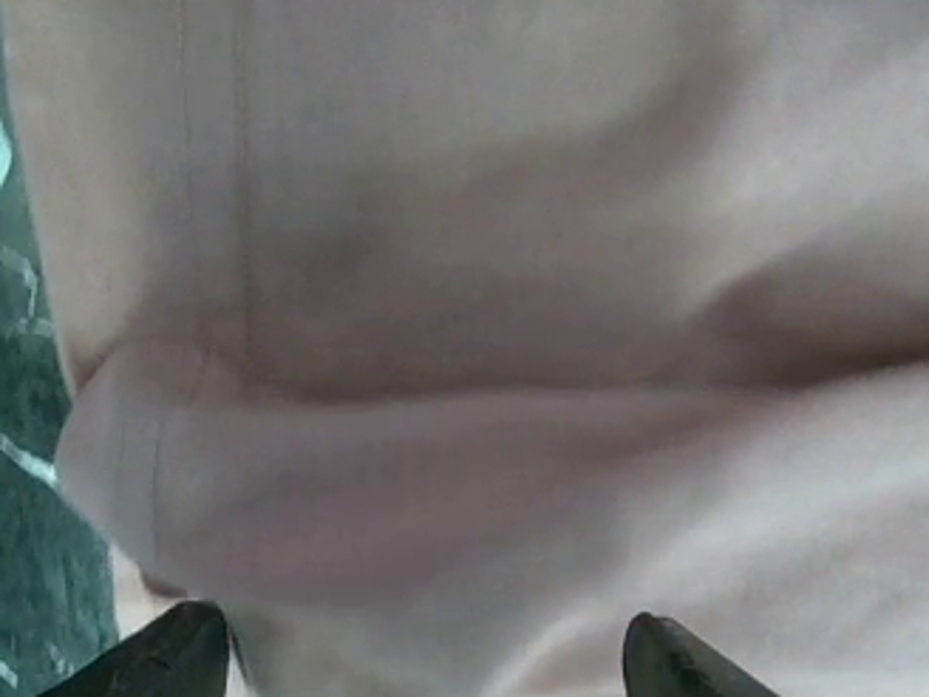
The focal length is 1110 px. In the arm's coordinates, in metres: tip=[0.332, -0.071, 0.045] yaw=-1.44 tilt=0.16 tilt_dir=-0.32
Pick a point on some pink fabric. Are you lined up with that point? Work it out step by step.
Pink fabric: at (862, 315)
Going straight down, the gripper lands at: (426, 638)
Offset right in the picture ≈ 0.060 m
Offset up in the picture ≈ 0.034 m
Picture right, in the arm's axes = (cos(yaw), sin(yaw)) = (cos(-1.44), sin(-1.44)) = (0.130, -0.991)
Picture up, in the arm's axes = (-sin(yaw), cos(yaw)) = (0.991, 0.130)
Move = offset right * picture right + offset up * picture up = 0.060 * (0.130, -0.991) + 0.034 * (0.991, 0.130) = (0.041, -0.055) m
New position = tip + move = (0.332, -0.071) + (0.041, -0.055) = (0.373, -0.126) m
Distance to move = sqrt(0.041^2 + (-0.055)^2) = 0.069 m
Lined up (within 0.02 m)? 0.069 >= 0.02, so no
